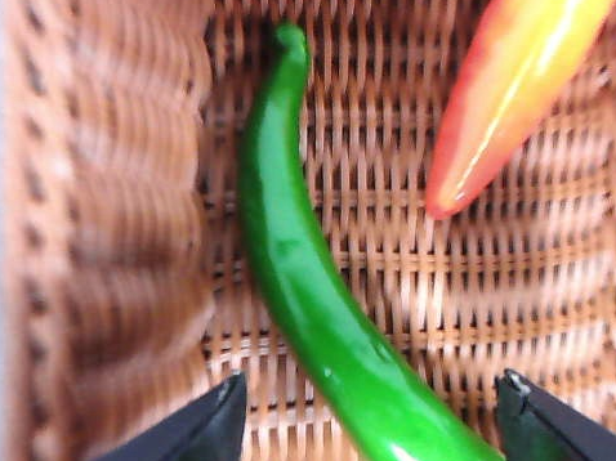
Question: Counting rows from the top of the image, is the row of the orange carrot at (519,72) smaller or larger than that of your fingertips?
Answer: Smaller.

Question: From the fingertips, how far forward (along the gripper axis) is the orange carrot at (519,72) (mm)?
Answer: About 60 millimeters.

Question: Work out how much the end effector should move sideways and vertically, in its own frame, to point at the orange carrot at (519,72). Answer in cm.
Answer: Right by 4.1 centimeters, then up by 6.7 centimeters.

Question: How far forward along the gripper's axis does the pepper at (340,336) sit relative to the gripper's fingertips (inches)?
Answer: About 1.0 inches.

